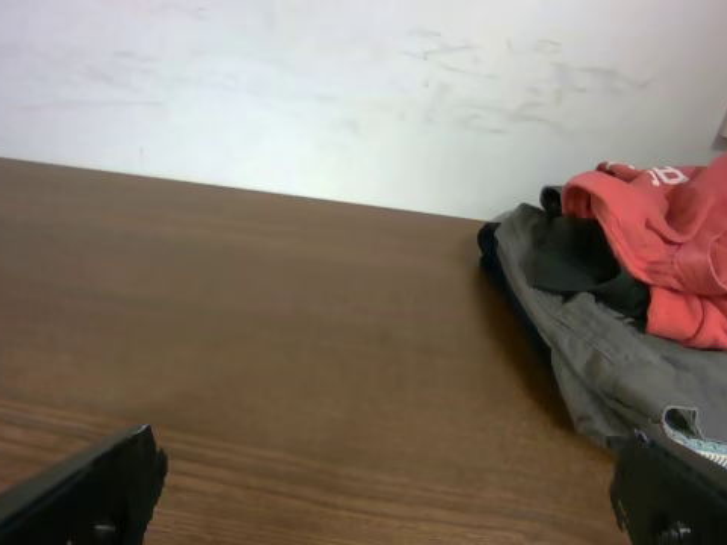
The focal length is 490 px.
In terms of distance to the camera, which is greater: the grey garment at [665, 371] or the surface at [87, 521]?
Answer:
grey garment at [665, 371]
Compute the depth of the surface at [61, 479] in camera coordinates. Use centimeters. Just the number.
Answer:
7.1
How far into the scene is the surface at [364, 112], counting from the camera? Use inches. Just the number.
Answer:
22.5
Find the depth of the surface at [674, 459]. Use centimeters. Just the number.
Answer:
7.5
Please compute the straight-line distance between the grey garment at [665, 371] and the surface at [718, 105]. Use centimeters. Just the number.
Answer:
39.2
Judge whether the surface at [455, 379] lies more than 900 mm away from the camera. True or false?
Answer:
false
